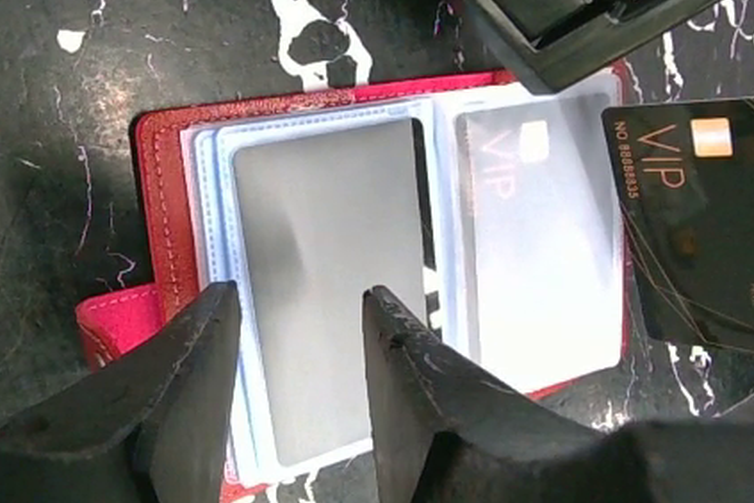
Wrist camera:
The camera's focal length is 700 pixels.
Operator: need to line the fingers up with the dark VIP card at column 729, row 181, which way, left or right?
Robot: That's right.
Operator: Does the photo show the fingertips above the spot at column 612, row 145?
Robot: No.
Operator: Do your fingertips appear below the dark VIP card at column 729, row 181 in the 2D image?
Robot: Yes.
